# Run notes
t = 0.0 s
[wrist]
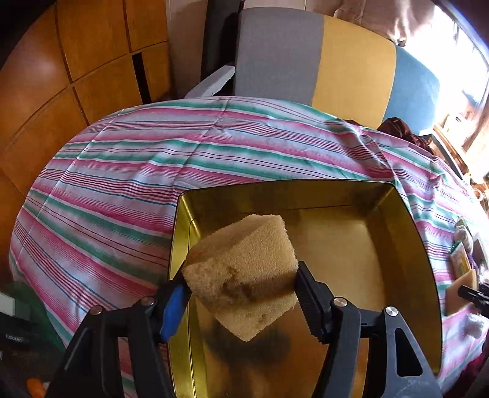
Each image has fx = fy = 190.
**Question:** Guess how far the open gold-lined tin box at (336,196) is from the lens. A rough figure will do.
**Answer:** 8 inches, roughly.

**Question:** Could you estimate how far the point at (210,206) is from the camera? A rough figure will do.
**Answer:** Approximately 8 inches.

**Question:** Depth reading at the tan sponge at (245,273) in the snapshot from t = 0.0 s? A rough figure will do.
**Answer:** 4 inches from the camera.

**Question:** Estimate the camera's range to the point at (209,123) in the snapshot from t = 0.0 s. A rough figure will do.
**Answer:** Approximately 13 inches.

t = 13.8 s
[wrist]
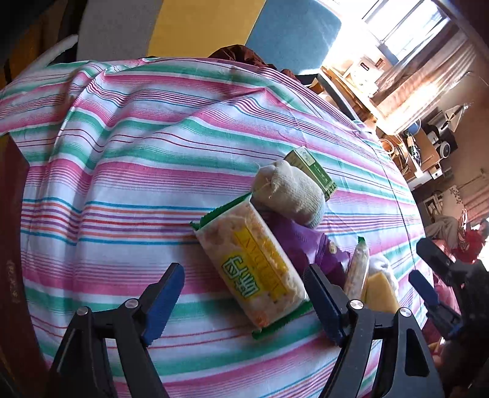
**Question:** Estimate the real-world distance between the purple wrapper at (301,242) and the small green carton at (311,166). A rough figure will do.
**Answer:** Just about 4 inches.

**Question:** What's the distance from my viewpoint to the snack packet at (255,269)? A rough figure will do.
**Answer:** Looks like 5 inches.

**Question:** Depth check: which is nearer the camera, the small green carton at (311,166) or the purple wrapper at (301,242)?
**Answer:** The closer one is the purple wrapper.

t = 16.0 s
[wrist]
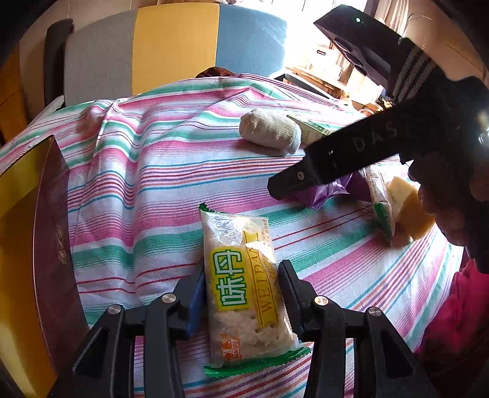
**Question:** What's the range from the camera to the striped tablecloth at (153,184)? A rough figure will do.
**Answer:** Somewhere near 6 inches.

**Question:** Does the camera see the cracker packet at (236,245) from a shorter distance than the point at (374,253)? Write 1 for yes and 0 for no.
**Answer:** 1

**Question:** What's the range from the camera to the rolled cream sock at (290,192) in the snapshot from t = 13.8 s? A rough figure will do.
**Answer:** Somewhere near 6 inches.

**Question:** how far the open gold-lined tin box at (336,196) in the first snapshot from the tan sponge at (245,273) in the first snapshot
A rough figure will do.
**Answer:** It's about 7 inches.

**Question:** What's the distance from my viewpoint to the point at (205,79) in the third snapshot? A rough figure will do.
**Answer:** 11 inches, roughly.

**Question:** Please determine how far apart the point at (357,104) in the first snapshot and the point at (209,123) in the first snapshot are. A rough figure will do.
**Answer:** Somewhere around 30 inches.

